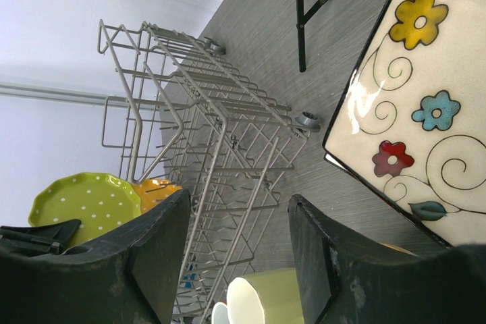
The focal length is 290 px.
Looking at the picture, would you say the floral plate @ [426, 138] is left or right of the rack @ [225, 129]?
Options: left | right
right
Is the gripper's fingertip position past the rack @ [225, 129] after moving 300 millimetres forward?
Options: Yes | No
Yes
